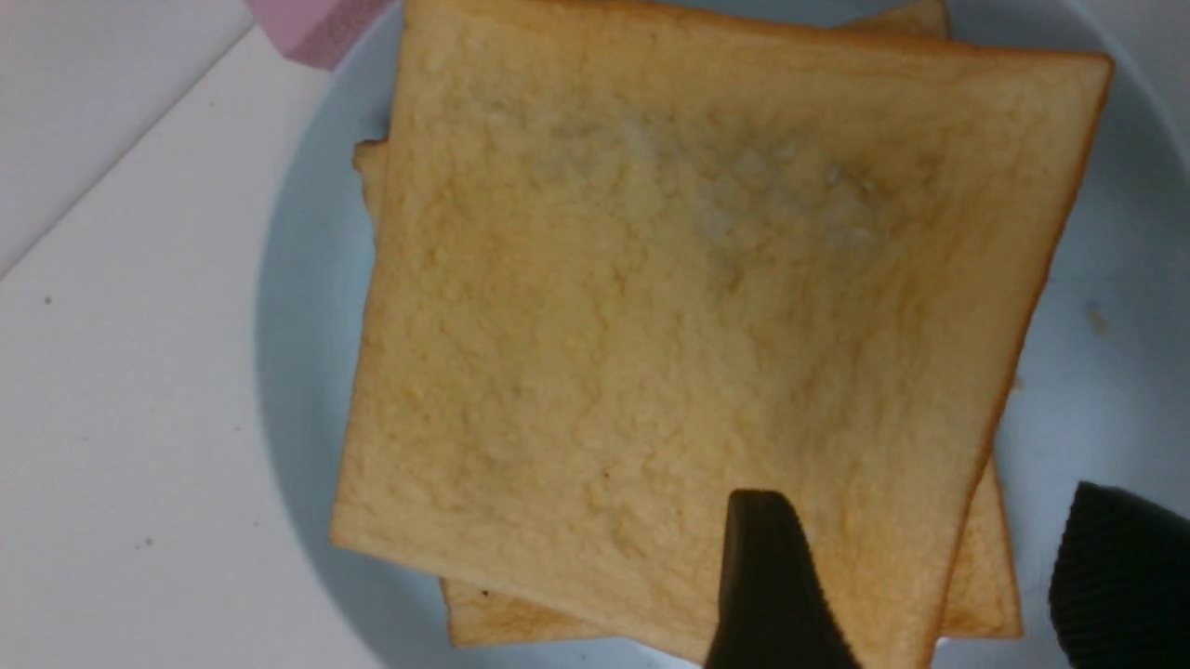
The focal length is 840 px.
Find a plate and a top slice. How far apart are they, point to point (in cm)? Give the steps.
Plate: at (308, 307), depth: about 19.5 cm
Top slice: at (706, 307), depth: about 16.2 cm
Gap in the image plane: about 8.8 cm
Depth gap = 19.5 - 16.2 = 3.3 cm
Total distance = sqrt(gap in the image plane^2 + depth gap^2) = sqrt(8.8^2 + 3.3^2) = 9.4 cm
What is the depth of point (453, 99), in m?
0.163
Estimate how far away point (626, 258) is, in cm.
16.6
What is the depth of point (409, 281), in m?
0.174
